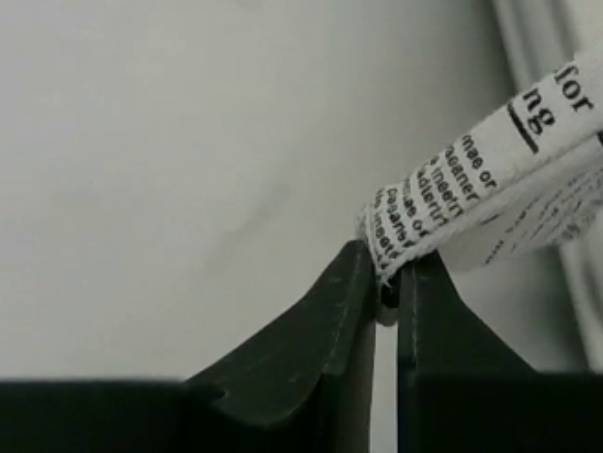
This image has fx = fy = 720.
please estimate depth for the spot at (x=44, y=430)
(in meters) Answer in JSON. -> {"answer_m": 0.037}
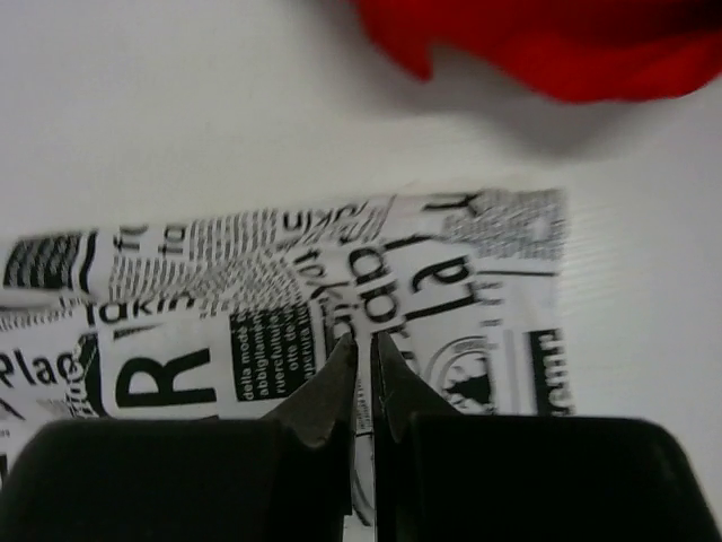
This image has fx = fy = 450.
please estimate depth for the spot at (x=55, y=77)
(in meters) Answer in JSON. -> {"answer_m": 0.291}
